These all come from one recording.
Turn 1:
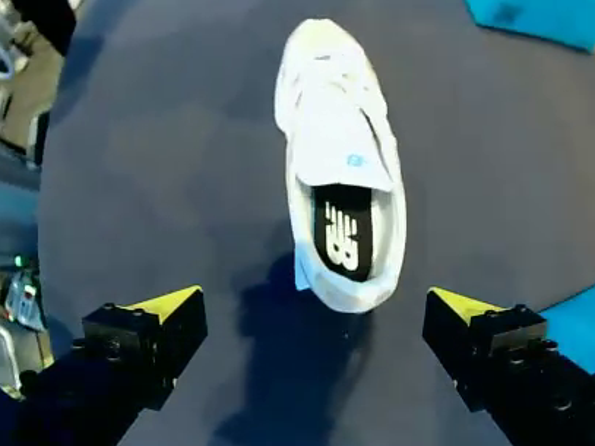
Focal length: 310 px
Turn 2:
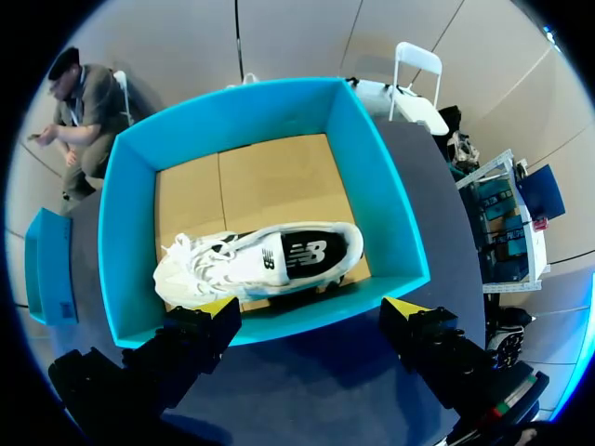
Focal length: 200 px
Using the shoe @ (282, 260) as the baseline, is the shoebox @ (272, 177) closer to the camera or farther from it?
Farther

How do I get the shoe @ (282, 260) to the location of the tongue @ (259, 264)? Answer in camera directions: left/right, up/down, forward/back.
Left 2.4 centimetres, down 0.6 centimetres, forward 0.3 centimetres

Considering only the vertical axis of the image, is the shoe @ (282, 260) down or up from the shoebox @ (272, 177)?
Down

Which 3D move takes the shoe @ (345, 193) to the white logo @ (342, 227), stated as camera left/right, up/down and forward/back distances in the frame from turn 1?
Left 0.3 centimetres, down 3.0 centimetres, back 0.7 centimetres

